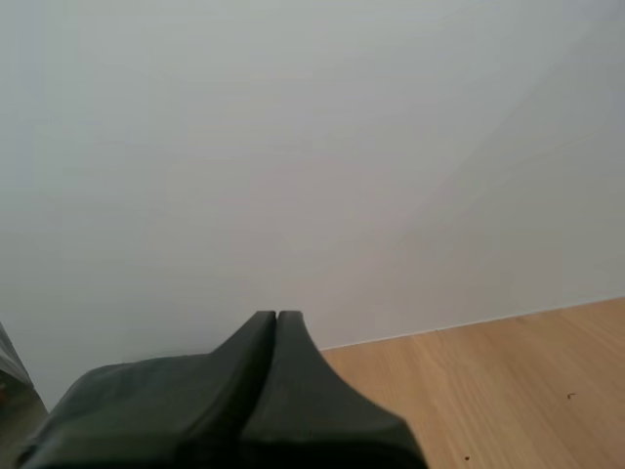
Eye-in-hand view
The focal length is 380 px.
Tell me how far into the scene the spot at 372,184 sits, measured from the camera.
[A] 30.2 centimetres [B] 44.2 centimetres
[B] 44.2 centimetres
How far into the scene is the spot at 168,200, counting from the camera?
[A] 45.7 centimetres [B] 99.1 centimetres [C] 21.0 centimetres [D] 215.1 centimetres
[A] 45.7 centimetres
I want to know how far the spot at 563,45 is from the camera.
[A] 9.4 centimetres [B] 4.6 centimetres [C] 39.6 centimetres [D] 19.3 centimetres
[C] 39.6 centimetres
